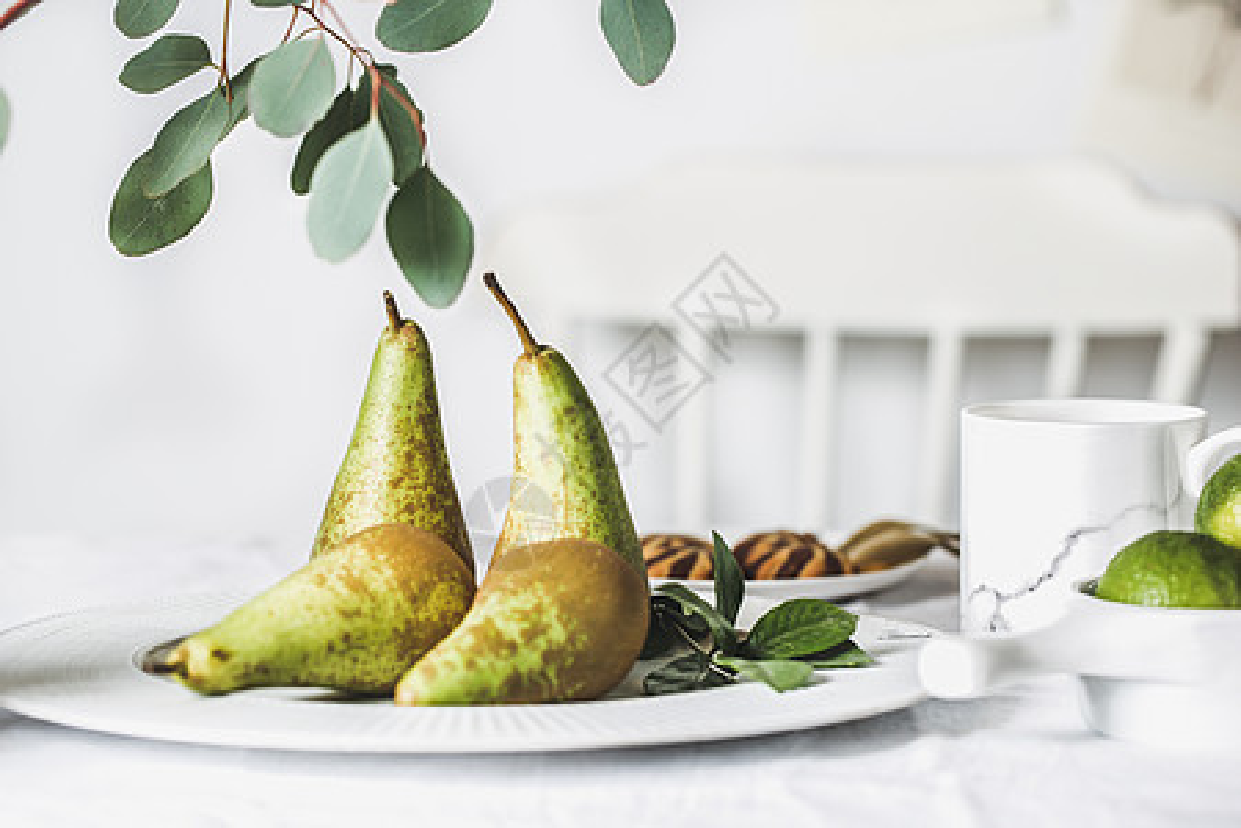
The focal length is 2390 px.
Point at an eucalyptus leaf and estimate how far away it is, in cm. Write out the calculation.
Pixel: (431, 238)
Edge pixels: (417, 172), (445, 304)
Apparent size = √((445 − 417)² + (304 − 172)²) = 135 px
Actual size ≈ 4.4 cm
Distance from the camera = focal length × actual size ÷ apparent size = 2390 × 4.4 ÷ 135 = 77.9 cm
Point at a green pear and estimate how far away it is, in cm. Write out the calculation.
Pixel: (335, 619)
Edge pixels: (153, 672), (470, 572)
Apparent size = √((470 − 153)² + (672 − 572)²) = 332 px
Actual size ≈ 10.4 cm
Distance from the camera = focal length × actual size ÷ apparent size = 2390 × 10.4 ÷ 332 = 74.9 cm
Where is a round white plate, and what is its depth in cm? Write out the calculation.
Pixel: (812, 583)
Edge pixels: (652, 586), (925, 564)
Apparent size = √((925 − 652)² + (586 − 564)²) = 274 px
Actual size ≈ 11.5 cm
Distance from the camera = focal length × actual size ÷ apparent size = 2390 × 11.5 ÷ 274 = 100.3 cm
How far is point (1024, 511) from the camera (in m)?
0.861
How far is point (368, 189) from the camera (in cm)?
71.4
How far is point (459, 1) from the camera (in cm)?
81.2
